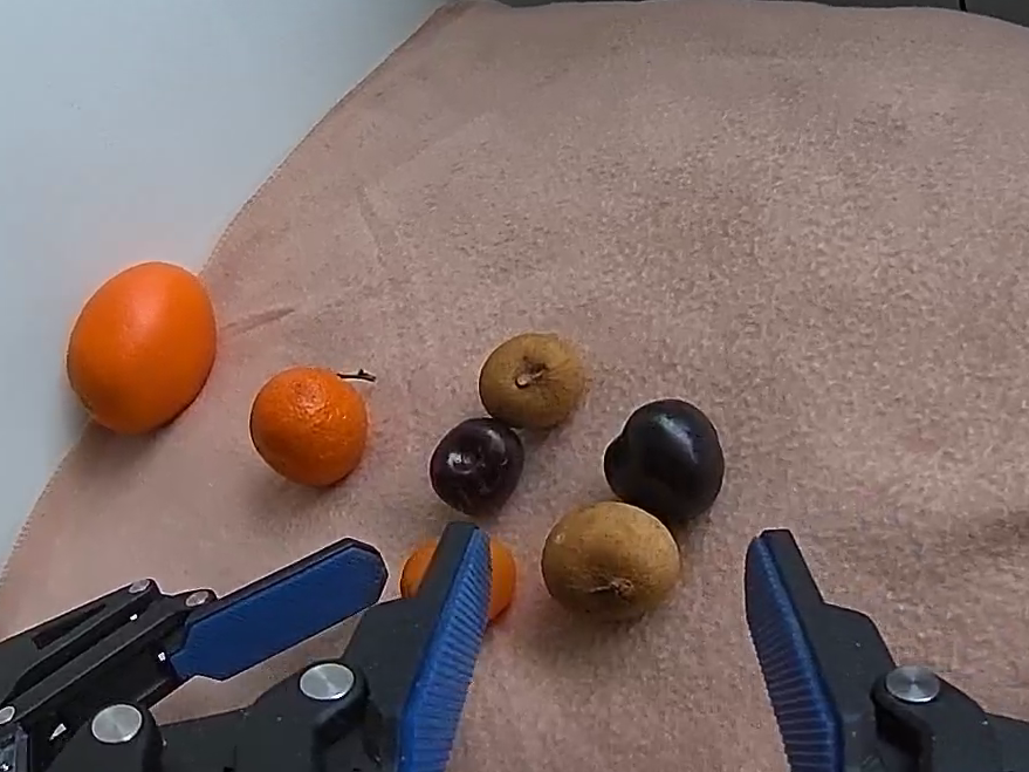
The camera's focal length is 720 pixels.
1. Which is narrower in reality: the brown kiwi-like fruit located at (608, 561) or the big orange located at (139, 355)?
brown kiwi-like fruit
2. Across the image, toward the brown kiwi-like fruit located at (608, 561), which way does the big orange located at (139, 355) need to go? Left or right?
right
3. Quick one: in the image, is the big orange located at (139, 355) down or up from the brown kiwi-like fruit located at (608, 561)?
up
